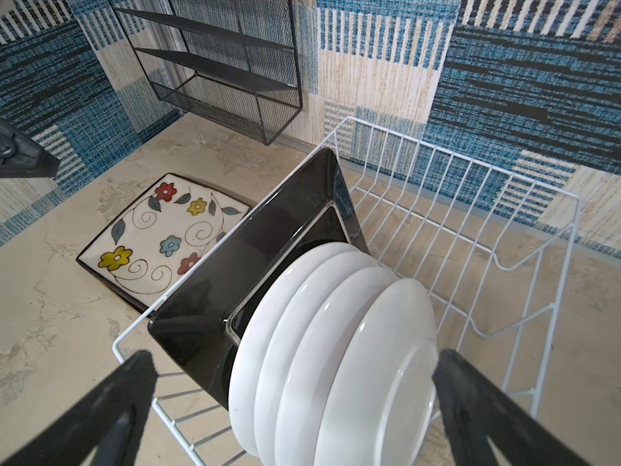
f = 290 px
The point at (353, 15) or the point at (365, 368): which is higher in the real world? the point at (353, 15)
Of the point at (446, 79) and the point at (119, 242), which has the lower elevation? the point at (119, 242)
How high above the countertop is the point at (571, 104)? about 0.176 m
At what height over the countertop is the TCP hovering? about 0.294 m
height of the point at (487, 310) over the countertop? about 0.000 m
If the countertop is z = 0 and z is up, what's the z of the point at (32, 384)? about 0.000 m
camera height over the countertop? about 0.398 m
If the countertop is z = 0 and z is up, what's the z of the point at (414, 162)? about 0.026 m
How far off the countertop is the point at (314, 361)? about 0.188 m
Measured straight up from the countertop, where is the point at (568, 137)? about 0.136 m
